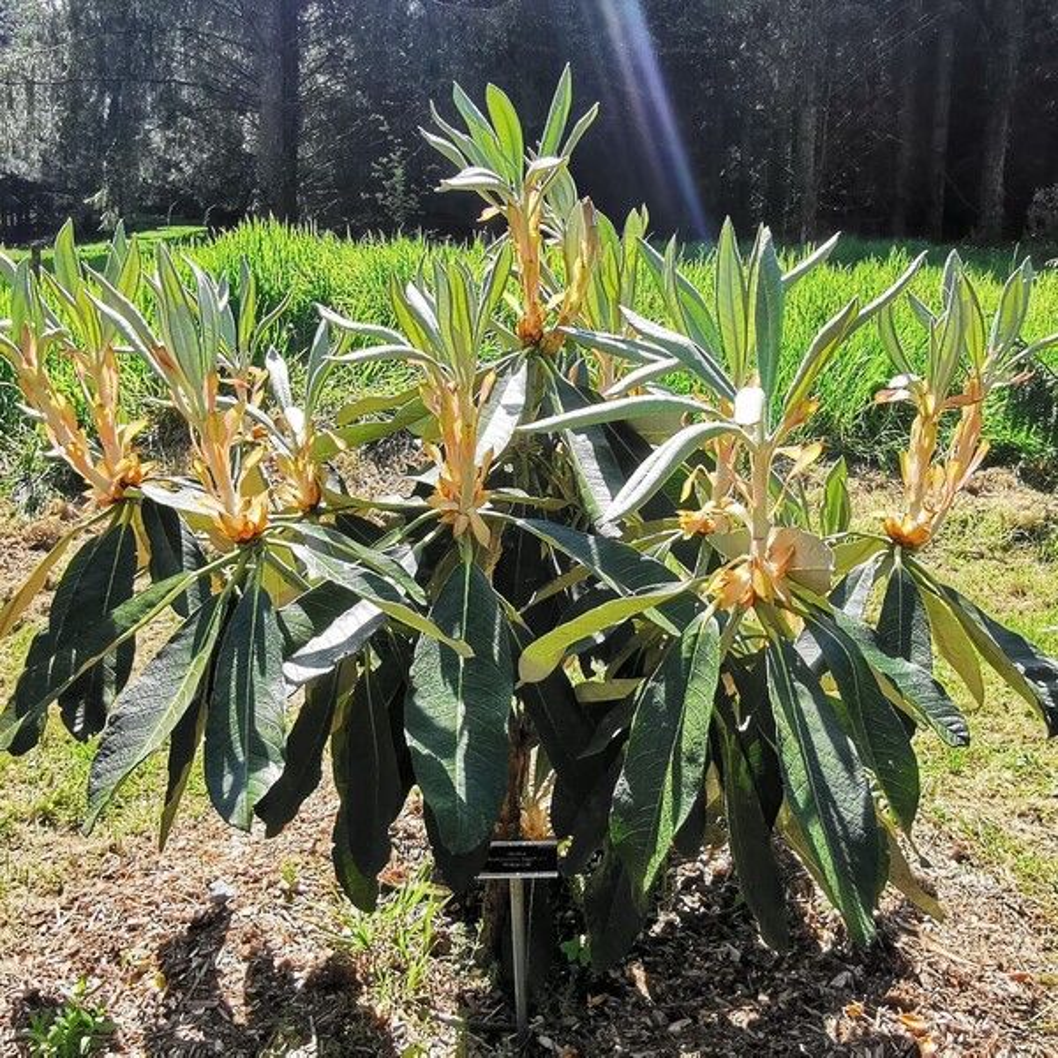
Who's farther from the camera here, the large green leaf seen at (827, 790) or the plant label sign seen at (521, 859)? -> The plant label sign.
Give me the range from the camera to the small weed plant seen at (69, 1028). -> About 215 centimeters.
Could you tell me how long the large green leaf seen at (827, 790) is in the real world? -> About 29 centimeters.
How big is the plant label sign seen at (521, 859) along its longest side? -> About 9 centimeters.
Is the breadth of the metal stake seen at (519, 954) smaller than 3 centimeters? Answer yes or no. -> Yes.
